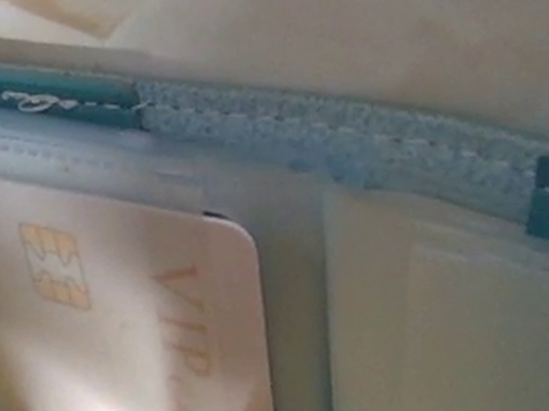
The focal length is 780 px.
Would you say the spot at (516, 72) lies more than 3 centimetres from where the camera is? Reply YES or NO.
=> YES
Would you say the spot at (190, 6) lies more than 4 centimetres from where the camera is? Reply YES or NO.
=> YES
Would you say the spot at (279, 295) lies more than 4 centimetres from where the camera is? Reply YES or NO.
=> YES
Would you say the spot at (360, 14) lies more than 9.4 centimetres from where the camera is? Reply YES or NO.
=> NO
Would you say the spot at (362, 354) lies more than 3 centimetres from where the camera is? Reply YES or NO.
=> YES
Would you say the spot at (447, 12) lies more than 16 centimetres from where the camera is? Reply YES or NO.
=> NO
